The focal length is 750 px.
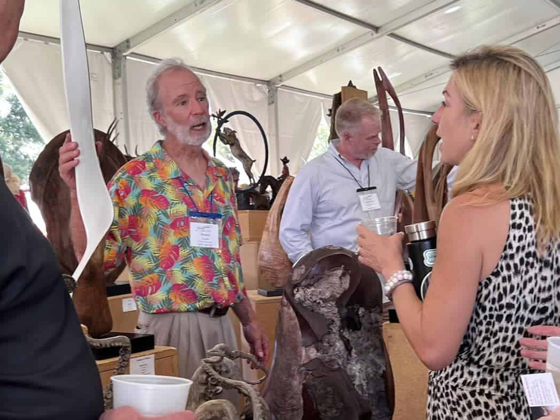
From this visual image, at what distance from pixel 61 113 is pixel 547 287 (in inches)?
248

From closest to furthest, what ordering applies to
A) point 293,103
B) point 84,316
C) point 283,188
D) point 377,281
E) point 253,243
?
point 377,281 → point 84,316 → point 283,188 → point 253,243 → point 293,103

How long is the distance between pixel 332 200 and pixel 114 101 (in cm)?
441

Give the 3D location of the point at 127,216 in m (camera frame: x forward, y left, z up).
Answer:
(2.59, 0.53, -0.03)

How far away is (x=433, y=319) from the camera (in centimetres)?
150

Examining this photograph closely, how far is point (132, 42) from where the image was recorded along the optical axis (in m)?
7.55

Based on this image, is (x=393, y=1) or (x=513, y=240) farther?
(x=393, y=1)

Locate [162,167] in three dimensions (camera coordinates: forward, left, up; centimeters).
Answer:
(266, 41, 15)

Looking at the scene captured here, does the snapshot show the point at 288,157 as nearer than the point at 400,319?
No

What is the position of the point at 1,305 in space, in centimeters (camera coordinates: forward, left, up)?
(74, 28, -9)

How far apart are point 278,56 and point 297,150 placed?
1.95 m

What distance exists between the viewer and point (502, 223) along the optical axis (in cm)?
149

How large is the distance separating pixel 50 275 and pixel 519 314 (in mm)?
1038

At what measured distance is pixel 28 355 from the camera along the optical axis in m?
0.77

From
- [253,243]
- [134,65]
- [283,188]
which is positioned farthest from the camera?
[134,65]

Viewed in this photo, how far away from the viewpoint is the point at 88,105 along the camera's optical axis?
1087 mm

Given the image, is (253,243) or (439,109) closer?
(439,109)

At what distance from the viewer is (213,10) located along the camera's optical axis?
24.2 ft

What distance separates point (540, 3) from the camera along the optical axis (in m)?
10.8

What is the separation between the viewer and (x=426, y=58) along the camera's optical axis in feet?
36.8

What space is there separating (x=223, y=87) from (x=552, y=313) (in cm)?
791

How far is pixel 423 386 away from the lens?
2.88 m

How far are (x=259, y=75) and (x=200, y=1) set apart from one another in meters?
2.65
